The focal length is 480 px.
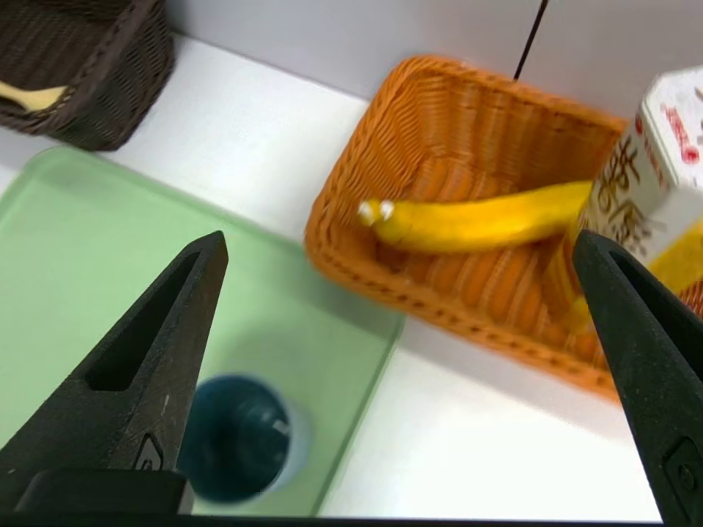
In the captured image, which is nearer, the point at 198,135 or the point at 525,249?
the point at 525,249

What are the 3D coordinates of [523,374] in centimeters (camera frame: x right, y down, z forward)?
(13.4, 8.7, 36.7)

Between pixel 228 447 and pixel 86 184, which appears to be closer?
pixel 228 447

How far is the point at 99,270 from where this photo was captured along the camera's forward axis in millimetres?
414

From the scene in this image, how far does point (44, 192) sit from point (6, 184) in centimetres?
4.6

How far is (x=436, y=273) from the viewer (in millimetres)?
391

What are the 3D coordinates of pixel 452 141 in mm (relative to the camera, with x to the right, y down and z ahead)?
(88, -106, 414)

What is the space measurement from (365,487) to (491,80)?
31.9cm

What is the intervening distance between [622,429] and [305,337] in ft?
0.822

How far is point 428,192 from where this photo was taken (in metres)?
0.416

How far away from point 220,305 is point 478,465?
239 millimetres

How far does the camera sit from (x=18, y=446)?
0.064 meters

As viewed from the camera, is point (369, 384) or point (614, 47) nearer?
point (614, 47)

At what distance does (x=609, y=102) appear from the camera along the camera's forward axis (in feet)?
1.106

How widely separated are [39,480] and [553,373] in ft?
0.922

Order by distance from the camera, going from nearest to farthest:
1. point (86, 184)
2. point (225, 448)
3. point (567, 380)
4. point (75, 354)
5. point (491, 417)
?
point (567, 380) < point (225, 448) < point (491, 417) < point (75, 354) < point (86, 184)

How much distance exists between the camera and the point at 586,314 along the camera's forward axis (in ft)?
1.039

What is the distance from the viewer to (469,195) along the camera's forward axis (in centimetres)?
41.5

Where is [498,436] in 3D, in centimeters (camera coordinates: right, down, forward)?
(11.0, 13.0, 35.2)

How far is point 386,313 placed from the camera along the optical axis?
0.387 m

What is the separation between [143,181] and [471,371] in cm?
33.3

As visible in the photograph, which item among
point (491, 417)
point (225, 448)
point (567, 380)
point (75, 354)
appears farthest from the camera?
point (75, 354)

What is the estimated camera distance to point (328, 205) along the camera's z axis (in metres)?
0.331
